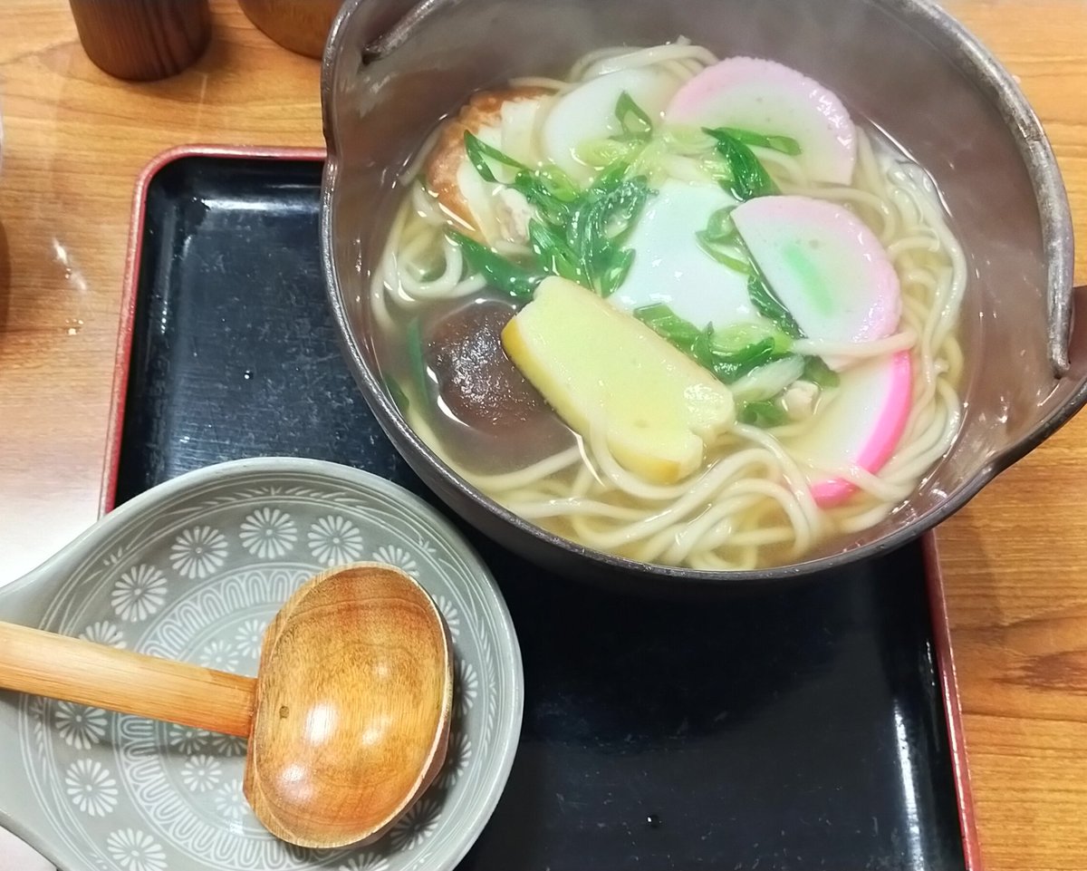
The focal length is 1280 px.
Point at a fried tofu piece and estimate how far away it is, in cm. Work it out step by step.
Pixel: (458, 172)
Opposite edges: (466, 227), (505, 88)
Size in pixels = √((505 − 466)² + (227 − 88)²) = 144 px
True size ≈ 4.2 cm
Distance from the camera = focal length × true size / size in pixels = 1280 × 4.2 / 144 = 37.3 cm
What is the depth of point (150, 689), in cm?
31.2
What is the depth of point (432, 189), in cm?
37.4
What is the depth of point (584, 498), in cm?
34.0
